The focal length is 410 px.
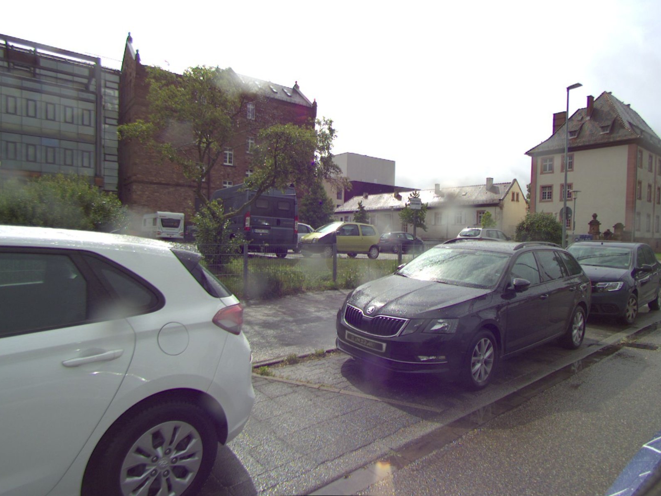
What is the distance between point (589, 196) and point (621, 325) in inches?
1812

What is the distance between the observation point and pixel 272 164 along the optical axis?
9.71m

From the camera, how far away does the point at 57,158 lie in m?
37.3

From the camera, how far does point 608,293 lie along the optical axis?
7.53 metres

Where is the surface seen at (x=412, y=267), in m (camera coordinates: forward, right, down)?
(5.60, 1.11, 0.26)

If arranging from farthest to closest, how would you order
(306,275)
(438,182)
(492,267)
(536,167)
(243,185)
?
(438,182) → (536,167) → (306,275) → (243,185) → (492,267)

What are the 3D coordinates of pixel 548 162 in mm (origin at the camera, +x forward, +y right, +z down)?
(52635, 27851, -10508)

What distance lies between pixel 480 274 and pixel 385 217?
66.1 meters

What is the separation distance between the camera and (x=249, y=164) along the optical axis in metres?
8.75

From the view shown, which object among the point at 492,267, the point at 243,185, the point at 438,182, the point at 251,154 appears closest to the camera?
the point at 492,267

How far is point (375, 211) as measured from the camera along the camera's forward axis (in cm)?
7362

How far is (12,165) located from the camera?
1391 inches

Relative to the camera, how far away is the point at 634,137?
42564 millimetres

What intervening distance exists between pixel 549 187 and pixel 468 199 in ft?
37.6

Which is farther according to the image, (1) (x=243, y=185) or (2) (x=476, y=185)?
(2) (x=476, y=185)

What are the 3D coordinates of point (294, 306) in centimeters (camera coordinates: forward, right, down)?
(770, -68, 106)

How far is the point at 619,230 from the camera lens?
134ft

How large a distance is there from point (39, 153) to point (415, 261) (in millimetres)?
41985

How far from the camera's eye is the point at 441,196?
210 ft

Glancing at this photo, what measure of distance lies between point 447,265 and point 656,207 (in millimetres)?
54988

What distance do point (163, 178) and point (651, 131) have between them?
187 feet

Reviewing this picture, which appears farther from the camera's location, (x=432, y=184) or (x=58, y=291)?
(x=432, y=184)

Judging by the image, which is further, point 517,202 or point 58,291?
point 517,202
